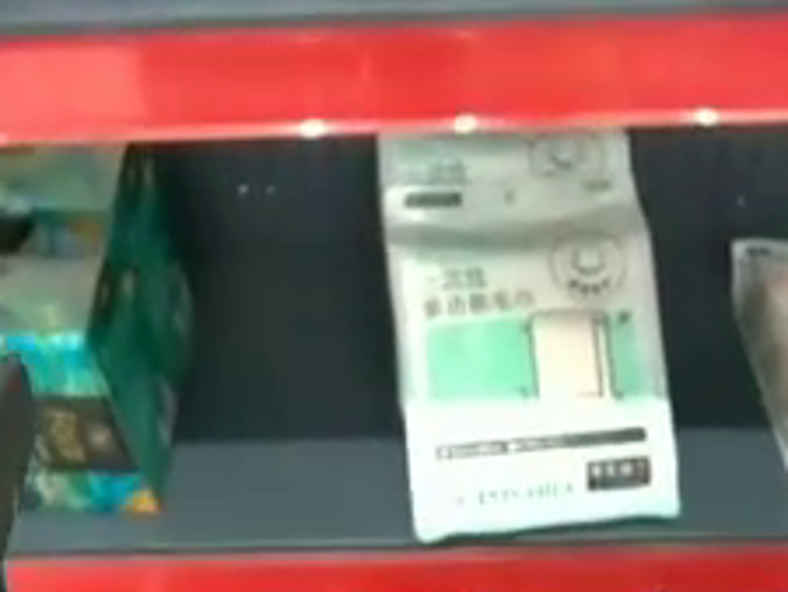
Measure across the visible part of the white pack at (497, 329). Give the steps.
Real size ~ 16.8 cm
Edge pixels: (398, 340), (656, 314)
Size in the image = sqrt((656 - 398)**2 + (340 - 314)**2) = 259 px
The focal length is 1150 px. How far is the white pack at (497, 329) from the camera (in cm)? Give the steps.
Distance from the camera = focal length * real size / size in the image = 1150 * 16.8 / 259 = 74.6 cm
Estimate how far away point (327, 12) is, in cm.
42.3
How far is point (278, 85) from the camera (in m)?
0.432
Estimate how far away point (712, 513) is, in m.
0.754
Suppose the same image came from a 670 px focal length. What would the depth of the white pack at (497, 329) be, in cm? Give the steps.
Distance from the camera = focal length * real size / size in the image = 670 * 16.8 / 259 = 43.5 cm
